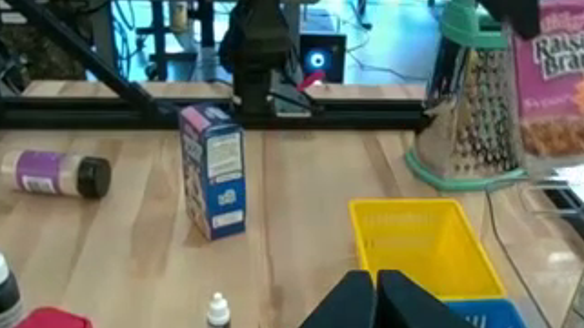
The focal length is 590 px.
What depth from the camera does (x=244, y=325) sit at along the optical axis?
0.51 m

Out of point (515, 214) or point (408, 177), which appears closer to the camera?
point (515, 214)

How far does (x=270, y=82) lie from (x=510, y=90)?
471 millimetres

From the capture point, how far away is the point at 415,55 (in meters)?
3.44

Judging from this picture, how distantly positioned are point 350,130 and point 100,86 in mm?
391

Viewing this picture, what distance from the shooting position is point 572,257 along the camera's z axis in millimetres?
603

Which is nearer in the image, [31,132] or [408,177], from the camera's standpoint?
[408,177]

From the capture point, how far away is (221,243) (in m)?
0.61

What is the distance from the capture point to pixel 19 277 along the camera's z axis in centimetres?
55.6

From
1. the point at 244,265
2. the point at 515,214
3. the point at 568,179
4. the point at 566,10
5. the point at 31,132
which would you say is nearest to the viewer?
the point at 566,10

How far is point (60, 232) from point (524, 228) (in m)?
0.50

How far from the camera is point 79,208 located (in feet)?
2.18

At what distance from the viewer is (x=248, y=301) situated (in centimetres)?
53.4

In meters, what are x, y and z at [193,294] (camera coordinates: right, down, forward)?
(-0.089, 0.120, 0.543)

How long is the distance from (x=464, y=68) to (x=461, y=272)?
0.819 feet

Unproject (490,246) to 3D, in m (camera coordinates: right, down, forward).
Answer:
(0.214, 0.089, 0.619)

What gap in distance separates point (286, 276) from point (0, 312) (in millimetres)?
245

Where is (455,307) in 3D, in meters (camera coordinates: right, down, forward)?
(0.130, 0.114, 0.456)

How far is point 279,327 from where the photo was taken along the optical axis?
0.51 metres

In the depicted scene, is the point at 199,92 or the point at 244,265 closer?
the point at 244,265

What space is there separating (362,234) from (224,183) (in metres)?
0.15

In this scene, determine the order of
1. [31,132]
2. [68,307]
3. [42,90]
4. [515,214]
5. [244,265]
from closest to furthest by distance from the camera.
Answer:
[68,307] < [244,265] < [515,214] < [31,132] < [42,90]

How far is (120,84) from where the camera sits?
82.8 centimetres
